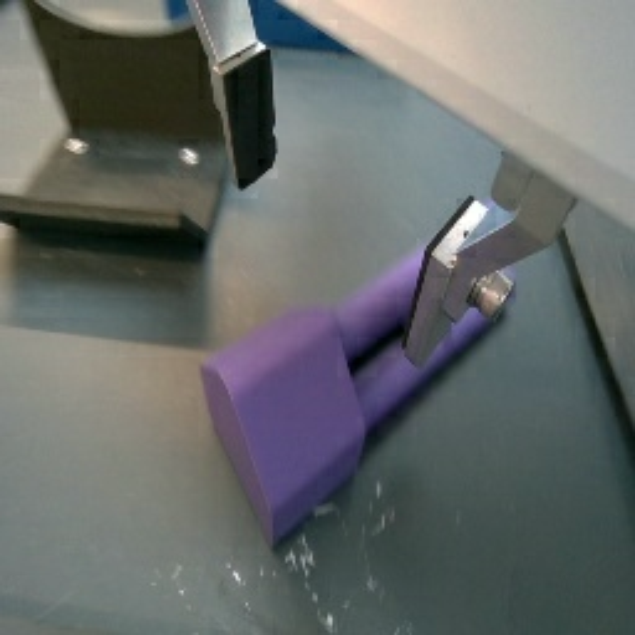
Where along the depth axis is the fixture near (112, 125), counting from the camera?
262 mm, roughly.
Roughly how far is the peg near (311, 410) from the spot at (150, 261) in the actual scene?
Close to 134 mm.
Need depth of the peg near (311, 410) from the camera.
The camera is 128 mm from the peg near (311, 410).
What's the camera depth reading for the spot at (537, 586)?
I'd estimate 138 mm.
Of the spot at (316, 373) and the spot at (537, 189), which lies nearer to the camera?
I'd say the spot at (537, 189).
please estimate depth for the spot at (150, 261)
Roughly 215 mm from the viewpoint.
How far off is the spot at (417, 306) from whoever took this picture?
Maybe 121 mm.
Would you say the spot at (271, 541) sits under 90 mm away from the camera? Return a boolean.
False
